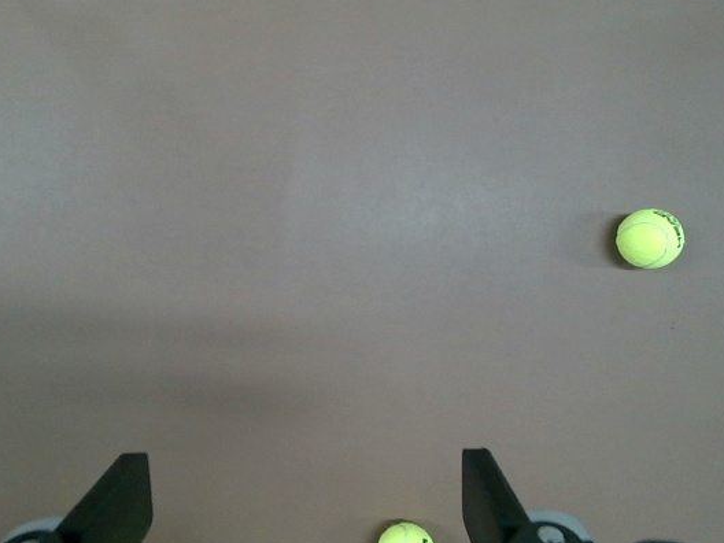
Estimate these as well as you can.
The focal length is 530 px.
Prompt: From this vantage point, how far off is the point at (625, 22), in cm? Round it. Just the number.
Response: 62

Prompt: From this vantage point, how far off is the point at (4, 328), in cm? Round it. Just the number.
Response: 62

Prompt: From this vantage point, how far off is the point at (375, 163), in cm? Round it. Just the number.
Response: 62

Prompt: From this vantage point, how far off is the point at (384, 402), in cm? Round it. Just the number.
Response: 63

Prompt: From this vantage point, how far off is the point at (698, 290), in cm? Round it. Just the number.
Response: 64

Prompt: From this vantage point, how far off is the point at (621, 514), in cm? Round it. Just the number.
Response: 65

